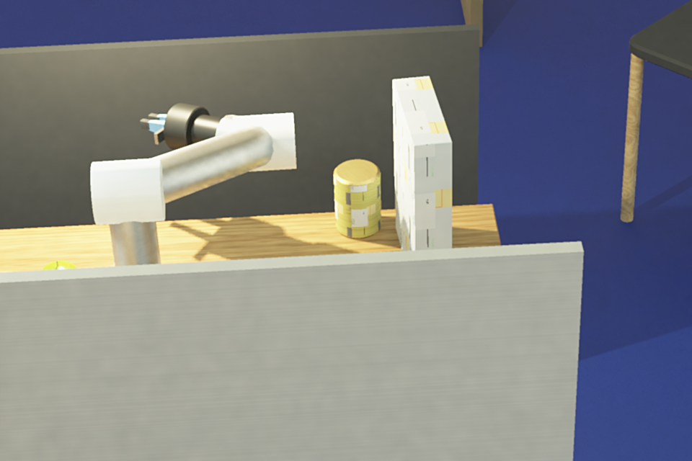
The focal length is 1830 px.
Depth to the can at <357, 199>, please. approx. 2.92m
depth of the box at <422, 167> approx. 2.69m
Okay, how far behind pixel <366, 197> does pixel <599, 261> sit? approx. 1.12m
How do pixel <192, 125> and pixel <251, 176> compare, which is closer to the camera? pixel <192, 125>
